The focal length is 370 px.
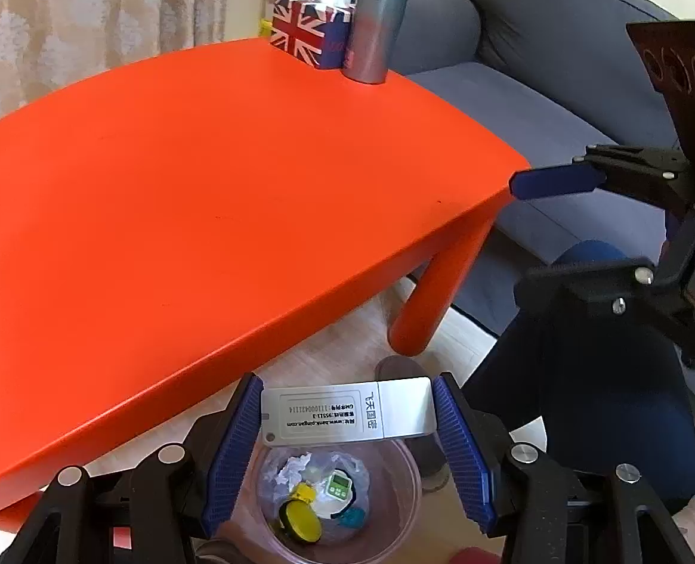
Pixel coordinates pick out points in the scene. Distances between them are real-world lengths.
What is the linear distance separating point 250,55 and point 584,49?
0.81m

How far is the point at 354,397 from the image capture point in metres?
0.11

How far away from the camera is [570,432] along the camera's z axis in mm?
275

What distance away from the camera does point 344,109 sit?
40.4 cm

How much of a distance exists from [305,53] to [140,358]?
494mm

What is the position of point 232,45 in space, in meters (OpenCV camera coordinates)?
(-0.200, -0.415, 0.520)

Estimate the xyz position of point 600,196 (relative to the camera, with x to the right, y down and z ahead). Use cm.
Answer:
(42.9, -14.9, 50.4)

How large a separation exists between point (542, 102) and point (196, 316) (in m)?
0.95

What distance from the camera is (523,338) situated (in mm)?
369

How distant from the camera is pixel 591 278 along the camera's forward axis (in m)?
0.11

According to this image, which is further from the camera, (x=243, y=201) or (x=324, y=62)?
(x=324, y=62)

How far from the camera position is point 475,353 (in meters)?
0.79

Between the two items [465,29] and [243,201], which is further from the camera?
[465,29]

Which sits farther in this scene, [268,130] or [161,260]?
[268,130]

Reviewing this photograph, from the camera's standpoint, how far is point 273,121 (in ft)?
1.19

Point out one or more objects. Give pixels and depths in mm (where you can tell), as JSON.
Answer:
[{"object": "clear bin", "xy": [337, 510]}, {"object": "silver card", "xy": [348, 411], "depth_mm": 112}, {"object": "orange bench", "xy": [166, 198], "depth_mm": 265}]

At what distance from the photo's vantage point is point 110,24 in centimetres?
77.9

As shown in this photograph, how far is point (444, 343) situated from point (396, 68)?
59.2 centimetres
